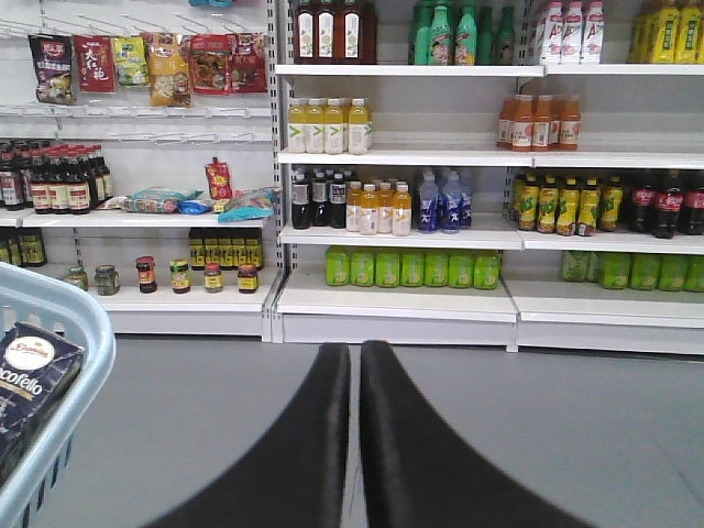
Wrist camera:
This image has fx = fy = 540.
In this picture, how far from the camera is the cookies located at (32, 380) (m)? 0.3
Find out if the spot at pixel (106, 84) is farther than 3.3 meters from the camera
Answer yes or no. no
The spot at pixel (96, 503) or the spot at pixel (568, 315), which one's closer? spot at pixel (96, 503)
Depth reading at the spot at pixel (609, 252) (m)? 2.1
